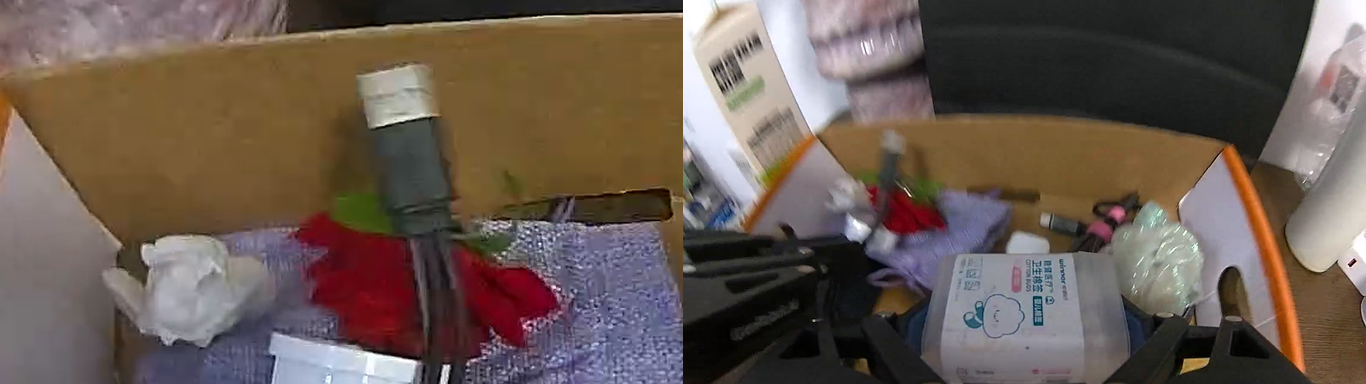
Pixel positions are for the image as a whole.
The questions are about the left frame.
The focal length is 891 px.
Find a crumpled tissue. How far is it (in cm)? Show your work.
Pixel: (190, 289)
Edge pixels: (131, 321), (245, 255)
Size in the image = √((245 − 131)² + (321 − 255)²) = 132 px
Actual size ≈ 3.1 cm
Distance = focal length × actual size ÷ size in the image = 891 × 3.1 ÷ 132 = 20.9 cm
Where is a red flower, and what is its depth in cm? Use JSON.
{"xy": [368, 277], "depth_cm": 19.9}
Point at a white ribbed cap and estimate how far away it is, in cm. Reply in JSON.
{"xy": [333, 380], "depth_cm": 17.7}
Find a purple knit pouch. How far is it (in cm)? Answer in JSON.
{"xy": [587, 355], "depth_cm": 19.6}
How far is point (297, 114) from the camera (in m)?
0.217
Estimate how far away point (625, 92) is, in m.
0.232
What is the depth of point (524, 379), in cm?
18.9
